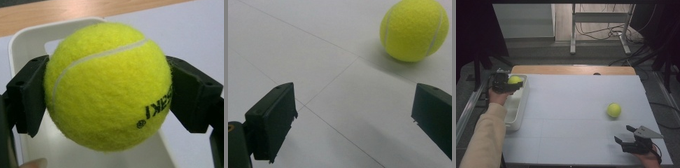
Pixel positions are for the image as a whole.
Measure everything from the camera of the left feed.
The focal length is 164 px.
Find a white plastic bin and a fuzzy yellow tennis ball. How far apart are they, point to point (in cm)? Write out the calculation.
White plastic bin: pixel (15, 47), depth ≈ 15.0 cm
Fuzzy yellow tennis ball: pixel (107, 84), depth ≈ 7.0 cm
Gap in the image plane ≈ 8.4 cm
Depth gap = 15.0 - 7.0 = 8.0 cm
Total distance = √(gap in the image plane² + depth gap²) = √(8.4² + 8.0²) = 11.6 cm
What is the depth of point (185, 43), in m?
0.283
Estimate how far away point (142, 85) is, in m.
0.072
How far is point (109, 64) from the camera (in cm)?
7.0
